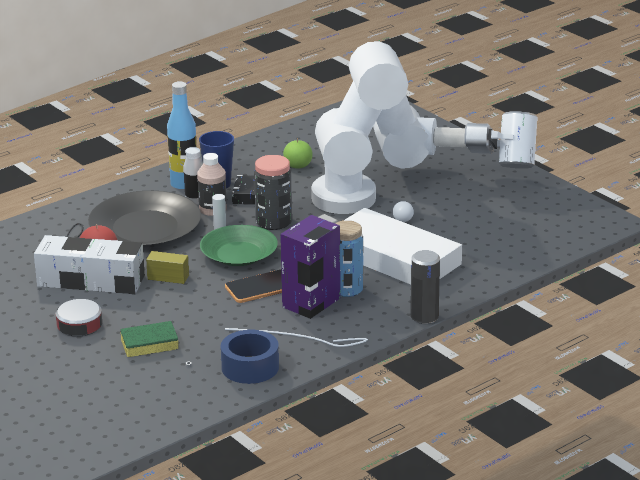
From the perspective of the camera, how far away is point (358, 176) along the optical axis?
12.315 feet

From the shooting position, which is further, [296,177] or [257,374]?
[296,177]

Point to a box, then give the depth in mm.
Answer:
(399, 244), 3552 mm

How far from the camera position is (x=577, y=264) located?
3.589 meters

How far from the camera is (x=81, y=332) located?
3.351 meters

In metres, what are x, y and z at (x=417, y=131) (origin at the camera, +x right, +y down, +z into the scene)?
(0.204, -0.227, 3.788)

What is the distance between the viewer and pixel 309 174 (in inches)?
154.01

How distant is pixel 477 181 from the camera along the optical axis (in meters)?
3.875

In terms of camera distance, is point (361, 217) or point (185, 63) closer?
point (361, 217)

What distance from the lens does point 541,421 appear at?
461.9 cm

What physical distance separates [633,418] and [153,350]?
1.742 meters

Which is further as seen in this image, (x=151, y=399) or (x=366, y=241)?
(x=366, y=241)

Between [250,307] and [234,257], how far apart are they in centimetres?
18.6

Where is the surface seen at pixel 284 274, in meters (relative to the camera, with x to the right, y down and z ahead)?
(-0.067, 0.065, 3.398)

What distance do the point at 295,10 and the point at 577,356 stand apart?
2561mm

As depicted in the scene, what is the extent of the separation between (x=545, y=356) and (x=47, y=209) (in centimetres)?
164.9

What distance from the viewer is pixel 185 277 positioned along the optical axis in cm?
352.3

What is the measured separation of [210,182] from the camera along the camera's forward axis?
371.8cm
